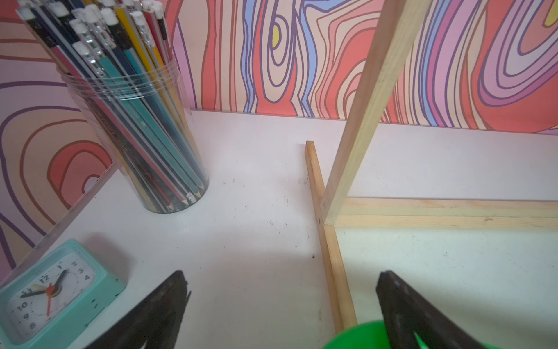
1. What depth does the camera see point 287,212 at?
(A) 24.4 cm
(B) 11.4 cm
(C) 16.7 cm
A
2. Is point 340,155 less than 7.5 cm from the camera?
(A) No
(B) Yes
A
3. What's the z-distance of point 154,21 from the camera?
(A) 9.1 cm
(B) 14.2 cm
B
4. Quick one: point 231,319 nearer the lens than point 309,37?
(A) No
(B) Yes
B
